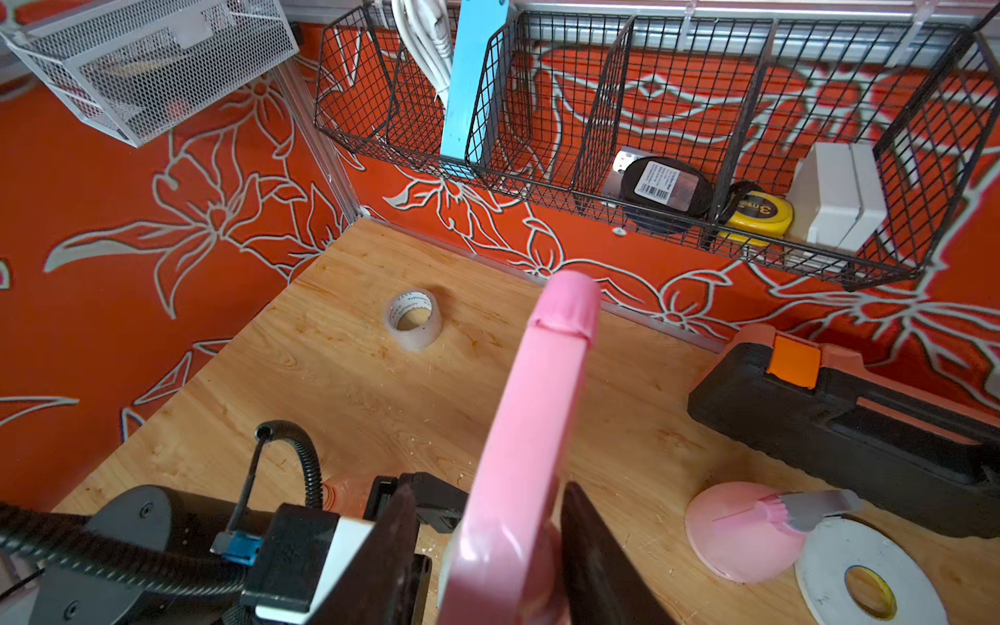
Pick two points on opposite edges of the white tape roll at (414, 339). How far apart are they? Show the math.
Real size ≈ 10.4 cm
Opposite edges: (401, 294), (427, 346)
Apparent size = √((427 - 401)² + (346 - 294)²) = 58 px
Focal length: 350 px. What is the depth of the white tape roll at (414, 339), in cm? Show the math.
Depth = focal length · real size / apparent size = 350 · 10.4 / 58 = 62.8 cm
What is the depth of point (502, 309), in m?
0.633
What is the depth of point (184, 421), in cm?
57.6
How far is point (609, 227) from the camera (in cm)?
53.1
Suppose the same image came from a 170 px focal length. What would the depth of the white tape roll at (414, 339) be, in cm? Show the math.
Depth = focal length · real size / apparent size = 170 · 10.4 / 58 = 30.5 cm
